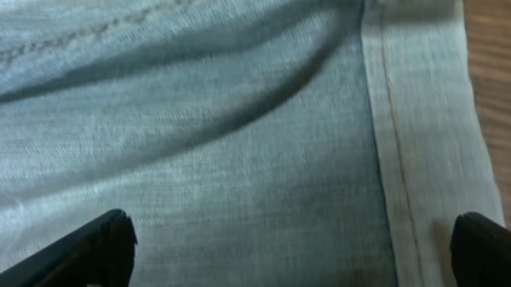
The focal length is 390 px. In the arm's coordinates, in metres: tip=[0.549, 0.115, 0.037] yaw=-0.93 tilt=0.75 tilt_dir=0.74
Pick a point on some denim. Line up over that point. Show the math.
Denim: at (189, 50)
Going straight down, the gripper lands at: (302, 228)
Offset right in the picture: about -0.046 m
Offset up in the picture: about 0.068 m
Picture right, in the arm's axes = (cos(yaw), sin(yaw)) = (cos(-0.93), sin(-0.93)) = (0.598, -0.802)
Picture up, in the arm's axes = (-sin(yaw), cos(yaw)) = (0.802, 0.598)
Move = offset right * picture right + offset up * picture up = -0.046 * (0.598, -0.802) + 0.068 * (0.802, 0.598) = (0.027, 0.078) m
New position = tip + move = (0.549, 0.115) + (0.027, 0.078) = (0.576, 0.193) m
Length of the move = sqrt(0.027^2 + 0.078^2) = 0.083 m
Already lined up (within 0.02 m)? 0.083 >= 0.02, so no
